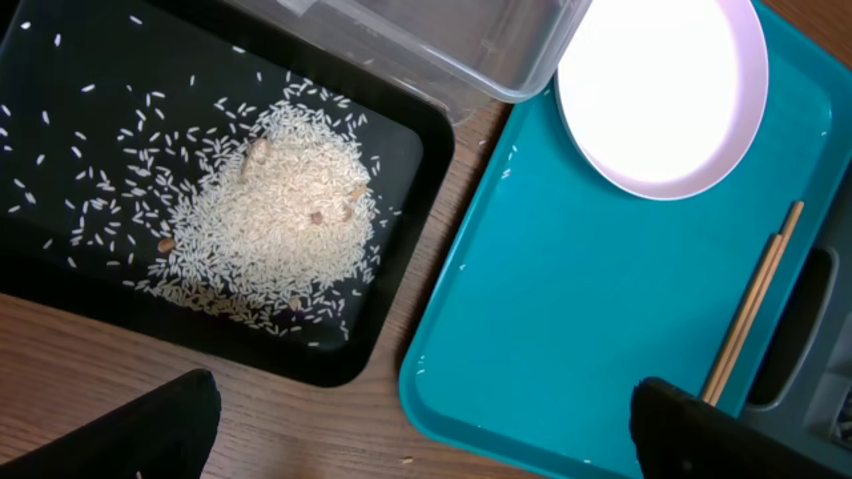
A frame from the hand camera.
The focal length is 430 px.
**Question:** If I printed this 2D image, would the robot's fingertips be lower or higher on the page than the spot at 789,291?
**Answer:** lower

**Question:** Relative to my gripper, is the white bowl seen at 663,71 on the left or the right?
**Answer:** right

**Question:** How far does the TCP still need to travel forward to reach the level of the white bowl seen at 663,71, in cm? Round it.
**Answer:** roughly 30cm

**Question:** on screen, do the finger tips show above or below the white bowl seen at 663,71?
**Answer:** below

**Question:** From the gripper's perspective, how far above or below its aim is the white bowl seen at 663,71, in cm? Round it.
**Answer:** 4cm up

